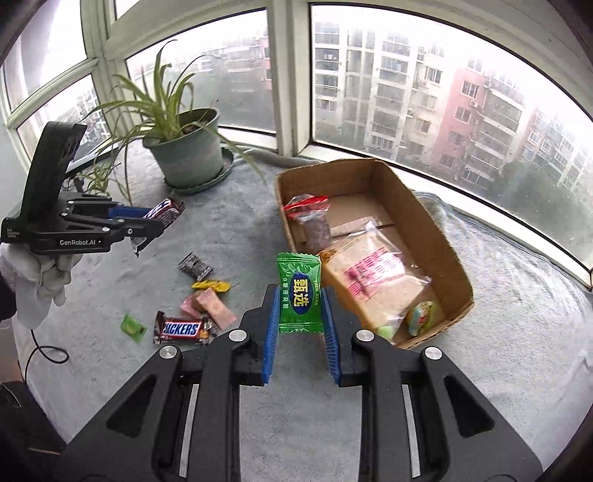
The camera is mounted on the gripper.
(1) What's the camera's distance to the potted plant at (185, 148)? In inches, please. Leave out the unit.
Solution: 12
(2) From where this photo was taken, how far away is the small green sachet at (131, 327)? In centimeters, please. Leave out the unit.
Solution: 22
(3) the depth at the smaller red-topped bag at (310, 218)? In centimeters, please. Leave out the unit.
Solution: 27
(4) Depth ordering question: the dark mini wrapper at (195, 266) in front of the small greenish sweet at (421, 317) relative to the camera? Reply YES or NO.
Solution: NO
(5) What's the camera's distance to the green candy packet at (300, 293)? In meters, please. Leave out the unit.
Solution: 0.12
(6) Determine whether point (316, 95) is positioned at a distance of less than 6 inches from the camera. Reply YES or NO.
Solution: NO
